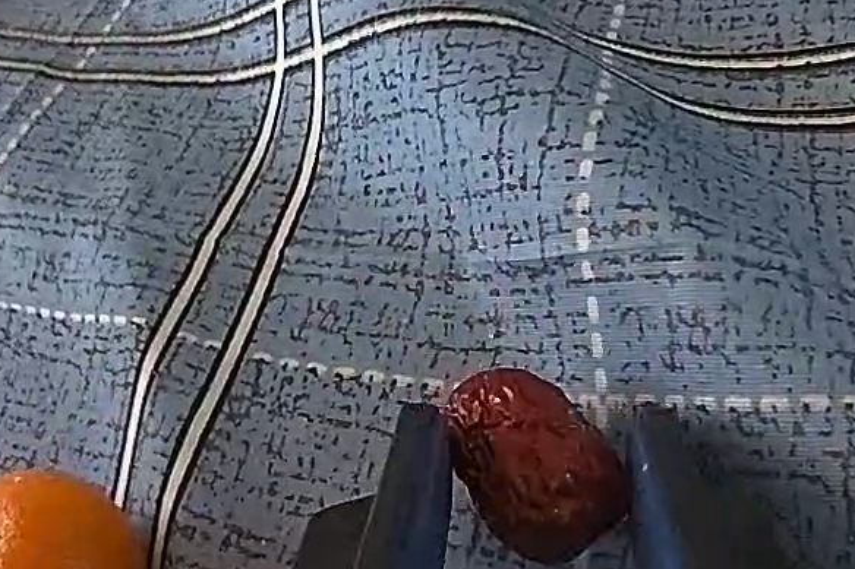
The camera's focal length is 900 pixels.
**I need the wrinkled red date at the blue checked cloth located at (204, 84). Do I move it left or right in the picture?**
left

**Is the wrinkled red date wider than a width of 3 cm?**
no

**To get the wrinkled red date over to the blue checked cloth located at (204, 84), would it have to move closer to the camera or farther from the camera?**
farther

